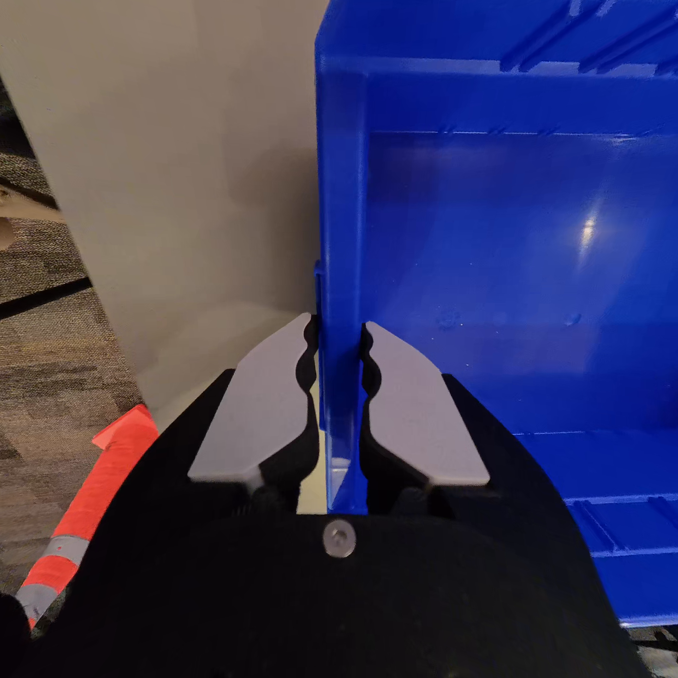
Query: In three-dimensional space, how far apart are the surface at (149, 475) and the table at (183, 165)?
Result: approximately 0.13 m
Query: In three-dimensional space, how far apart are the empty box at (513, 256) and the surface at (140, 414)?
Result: approximately 1.36 m
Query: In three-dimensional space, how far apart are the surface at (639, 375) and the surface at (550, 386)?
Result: approximately 0.06 m
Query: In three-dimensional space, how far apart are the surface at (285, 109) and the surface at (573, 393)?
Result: approximately 0.24 m
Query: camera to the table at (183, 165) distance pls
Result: approximately 0.13 m
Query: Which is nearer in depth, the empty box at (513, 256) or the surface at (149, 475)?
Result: the surface at (149, 475)
